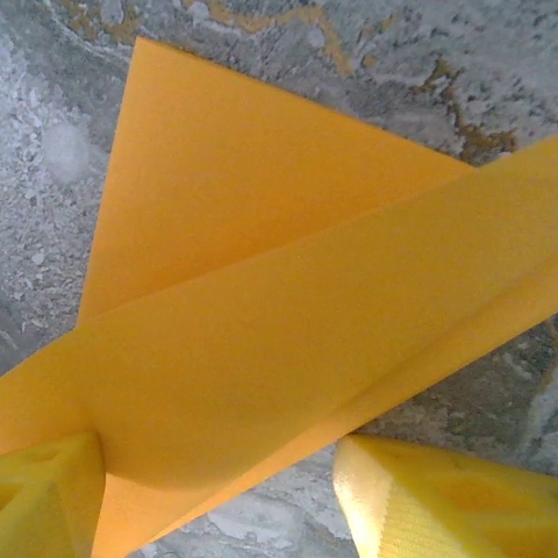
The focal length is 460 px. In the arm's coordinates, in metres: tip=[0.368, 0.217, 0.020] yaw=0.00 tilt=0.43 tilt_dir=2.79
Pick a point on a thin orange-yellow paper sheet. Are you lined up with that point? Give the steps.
Thin orange-yellow paper sheet: pixel (300, 266)
Where the gripper would land: (228, 451)
Offset right in the image ≈ 0.015 m
Offset up in the image ≈ 0.041 m
Image right, in the arm's axes = (cos(yaw), sin(yaw)) = (cos(0.00), sin(0.00)) = (1.000, 0.000)
Image up, in the arm's axes = (-sin(yaw), cos(yaw)) = (0.000, 1.000)
Move = offset right * image right + offset up * image up = 0.015 * (1.000, 0.000) + 0.041 * (0.000, 1.000) = (0.015, 0.041) m
Target = tip + move = (0.368, 0.217) + (0.015, 0.041) = (0.383, 0.258) m
Distance to move = sqrt(0.015^2 + 0.041^2) = 0.044 m
Lined up (within 0.02 m)? 0.044 >= 0.02, so no
